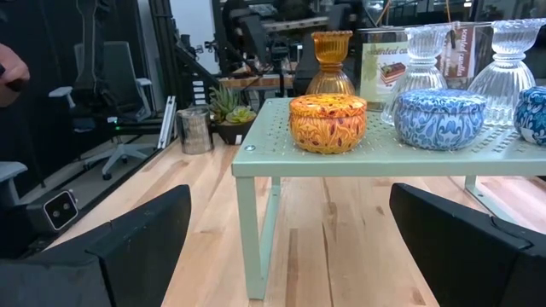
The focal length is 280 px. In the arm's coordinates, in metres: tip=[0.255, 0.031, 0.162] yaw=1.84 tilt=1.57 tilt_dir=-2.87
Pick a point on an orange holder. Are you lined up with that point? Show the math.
Orange holder: pixel (328, 122)
Going straight down, the gripper lands: below the image
Error right in the image ≈ 0.028 m
Error up in the image ≈ 0.096 m
Image right, in the arm's axes = (cos(yaw), sin(yaw)) = (cos(1.84), sin(1.84)) = (-0.266, 0.964)
Image up, in the arm's axes = (-sin(yaw), cos(yaw)) = (-0.964, -0.266)
Move = error right × image right + error up × image up = 0.028 × (-0.266, 0.964) + 0.096 × (-0.964, -0.266) = (-0.100, 0.001) m
New position = tip + move = (0.255, 0.031) + (-0.100, 0.001) = (0.155, 0.032) m
Length of the move = √((-0.100)² + 0.001²) = 0.100 m
Lined up (within 0.02 m)? 0.100 ≥ 0.02, so no
